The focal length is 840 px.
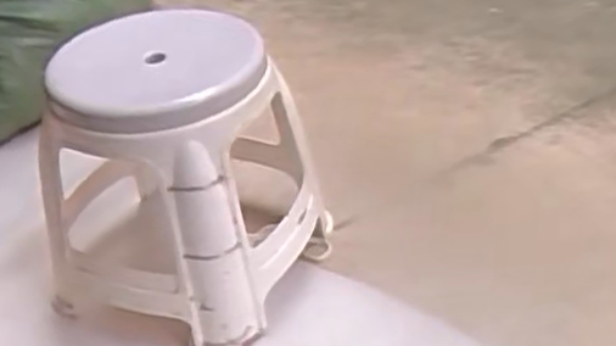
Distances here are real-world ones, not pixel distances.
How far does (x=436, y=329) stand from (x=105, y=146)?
0.42 m

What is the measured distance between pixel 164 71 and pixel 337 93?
0.57 m

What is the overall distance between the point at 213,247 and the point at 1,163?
0.60 m

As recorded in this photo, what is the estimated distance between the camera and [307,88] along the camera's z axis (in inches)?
57.62

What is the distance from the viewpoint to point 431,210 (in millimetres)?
1141

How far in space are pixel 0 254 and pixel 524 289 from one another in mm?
668

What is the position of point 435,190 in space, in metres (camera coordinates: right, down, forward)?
(0.180, 0.025, 1.192)

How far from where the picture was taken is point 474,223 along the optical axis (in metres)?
1.09

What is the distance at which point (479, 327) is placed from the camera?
93.4 centimetres

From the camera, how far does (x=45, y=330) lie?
1.03 m

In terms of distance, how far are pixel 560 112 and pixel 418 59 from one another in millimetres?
296

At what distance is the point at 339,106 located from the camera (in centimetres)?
141.6

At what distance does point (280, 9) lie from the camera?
174.4cm

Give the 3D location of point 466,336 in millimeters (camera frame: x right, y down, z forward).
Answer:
(176, 182, 930)

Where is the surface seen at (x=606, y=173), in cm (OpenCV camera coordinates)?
(40.6, 0.1, 114.4)

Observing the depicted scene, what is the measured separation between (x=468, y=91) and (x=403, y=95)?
0.11 metres

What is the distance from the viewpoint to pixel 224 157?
925mm

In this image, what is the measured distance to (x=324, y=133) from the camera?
4.447ft
